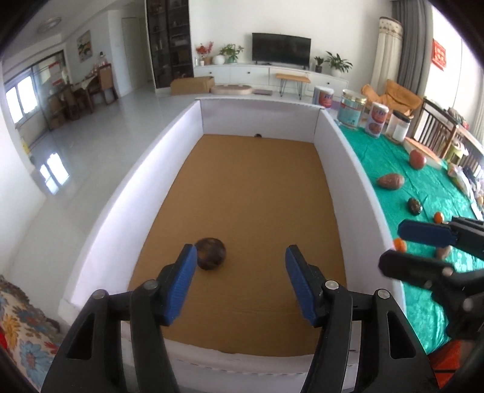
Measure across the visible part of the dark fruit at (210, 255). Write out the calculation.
Real span ≈ 4.0 cm
Opposite edges: (208, 237), (213, 270)
Apparent span = √((213 − 208)² + (270 − 237)²) = 33 px
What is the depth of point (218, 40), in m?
2.08
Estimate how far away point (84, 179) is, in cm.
125.1
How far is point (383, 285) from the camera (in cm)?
12.5
